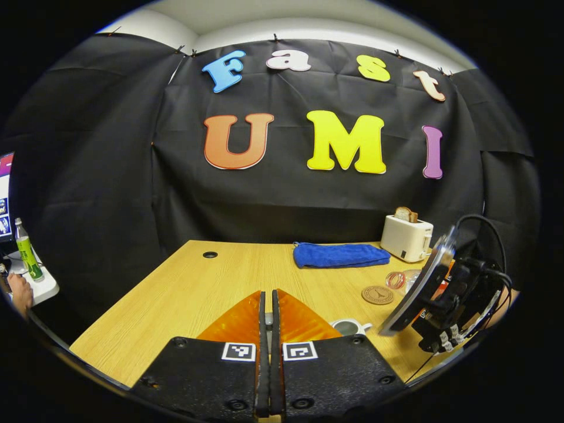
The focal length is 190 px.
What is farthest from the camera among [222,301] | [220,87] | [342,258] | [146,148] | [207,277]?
[220,87]

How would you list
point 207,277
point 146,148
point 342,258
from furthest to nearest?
point 146,148
point 342,258
point 207,277

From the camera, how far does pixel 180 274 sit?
443 millimetres

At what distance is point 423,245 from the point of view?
523mm

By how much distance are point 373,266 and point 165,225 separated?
0.882 meters

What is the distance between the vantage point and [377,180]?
70.8 centimetres

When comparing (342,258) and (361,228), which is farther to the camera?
(361,228)

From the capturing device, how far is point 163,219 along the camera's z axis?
73.9cm

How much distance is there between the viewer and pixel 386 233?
2.244 feet

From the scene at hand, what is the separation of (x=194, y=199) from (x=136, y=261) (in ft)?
1.381

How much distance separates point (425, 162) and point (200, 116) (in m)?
1.070

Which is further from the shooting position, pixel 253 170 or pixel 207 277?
pixel 253 170

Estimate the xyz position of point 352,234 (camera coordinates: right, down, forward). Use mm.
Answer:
(304, 112, 766)

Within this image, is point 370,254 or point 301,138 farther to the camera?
point 301,138

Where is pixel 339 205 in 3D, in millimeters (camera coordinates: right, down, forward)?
(231, -28, 730)

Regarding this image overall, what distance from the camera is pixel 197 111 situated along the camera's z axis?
2.286 feet

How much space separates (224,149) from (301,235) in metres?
0.517

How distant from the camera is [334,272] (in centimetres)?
53.6

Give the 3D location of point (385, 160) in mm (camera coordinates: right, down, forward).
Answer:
(446, -246, 691)

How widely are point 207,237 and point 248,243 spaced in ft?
0.633

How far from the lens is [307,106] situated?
2.259ft

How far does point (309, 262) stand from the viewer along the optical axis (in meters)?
0.561

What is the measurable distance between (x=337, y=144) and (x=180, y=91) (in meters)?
0.827
